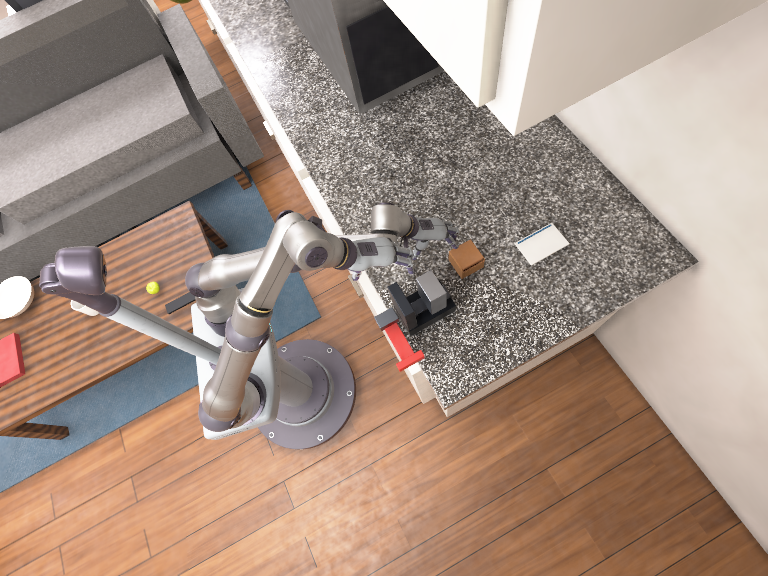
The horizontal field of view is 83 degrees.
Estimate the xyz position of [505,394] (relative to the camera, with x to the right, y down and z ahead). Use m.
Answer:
(0.582, 0.510, 2.063)

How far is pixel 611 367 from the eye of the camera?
6.707 ft

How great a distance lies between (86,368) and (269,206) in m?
1.295

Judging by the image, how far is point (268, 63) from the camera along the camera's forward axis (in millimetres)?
1841

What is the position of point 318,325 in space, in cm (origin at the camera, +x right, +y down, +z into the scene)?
(-35.4, 20.2, 232.5)

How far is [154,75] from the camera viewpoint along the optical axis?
236.5cm

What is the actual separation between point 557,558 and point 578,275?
1.266 metres

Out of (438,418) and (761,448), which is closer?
(761,448)

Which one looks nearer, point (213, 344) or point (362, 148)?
point (213, 344)

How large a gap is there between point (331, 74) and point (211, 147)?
0.926m

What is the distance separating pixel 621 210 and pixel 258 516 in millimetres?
1978

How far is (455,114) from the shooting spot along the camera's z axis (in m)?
1.601

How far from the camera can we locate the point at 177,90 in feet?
7.529

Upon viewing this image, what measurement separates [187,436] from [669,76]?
7.911ft

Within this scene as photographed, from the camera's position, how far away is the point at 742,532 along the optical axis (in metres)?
1.740

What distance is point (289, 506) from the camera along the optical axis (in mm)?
2004

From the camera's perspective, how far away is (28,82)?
87.84 inches

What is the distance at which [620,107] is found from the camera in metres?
1.252

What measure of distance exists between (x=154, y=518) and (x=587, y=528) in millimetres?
1975

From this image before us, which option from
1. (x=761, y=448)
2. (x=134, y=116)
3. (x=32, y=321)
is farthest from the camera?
(x=134, y=116)

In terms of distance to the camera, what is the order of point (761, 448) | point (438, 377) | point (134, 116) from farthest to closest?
point (134, 116) > point (761, 448) > point (438, 377)

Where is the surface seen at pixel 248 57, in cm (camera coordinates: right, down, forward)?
(-58.9, -100.2, 187.2)

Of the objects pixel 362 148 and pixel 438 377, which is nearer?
pixel 438 377
